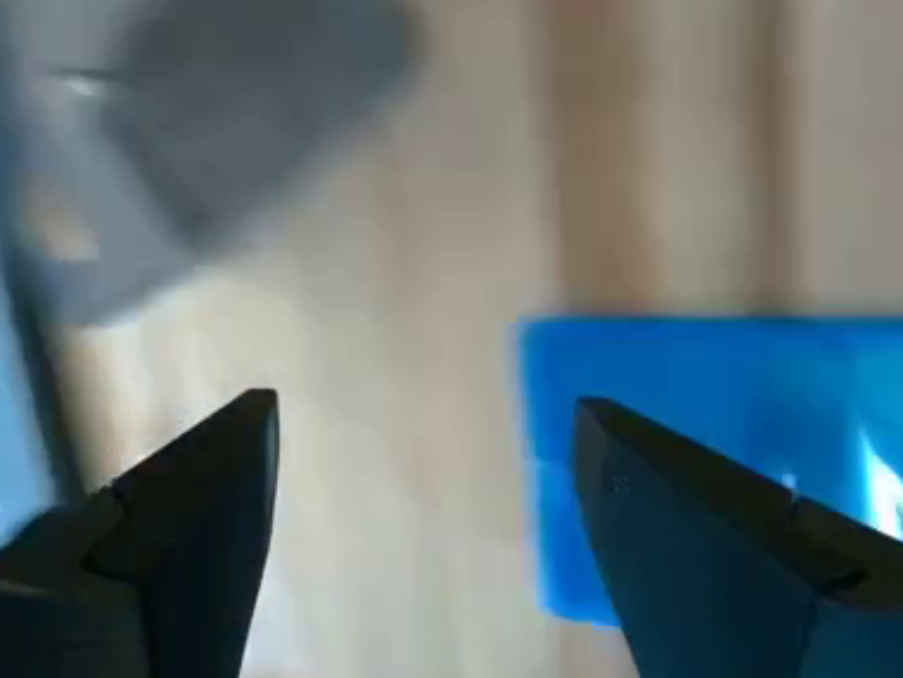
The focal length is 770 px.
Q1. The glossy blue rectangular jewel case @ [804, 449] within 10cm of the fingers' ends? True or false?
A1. false

